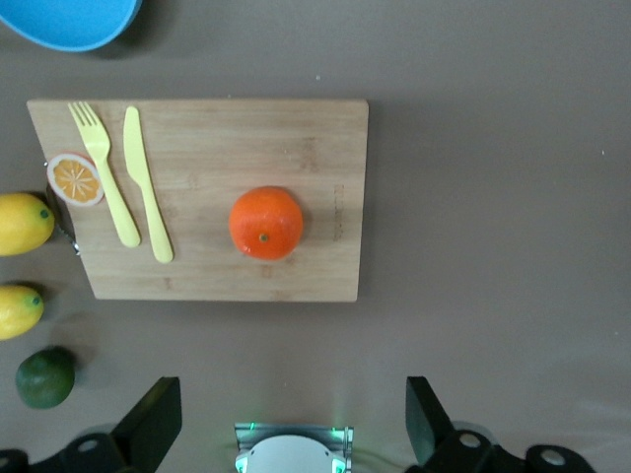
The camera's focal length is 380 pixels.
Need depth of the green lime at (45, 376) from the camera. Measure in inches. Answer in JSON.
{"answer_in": 19.9}

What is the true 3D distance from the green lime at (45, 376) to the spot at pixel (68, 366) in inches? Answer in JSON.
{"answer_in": 1.2}

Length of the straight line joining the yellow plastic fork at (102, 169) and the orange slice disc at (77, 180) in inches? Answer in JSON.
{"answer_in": 1.4}

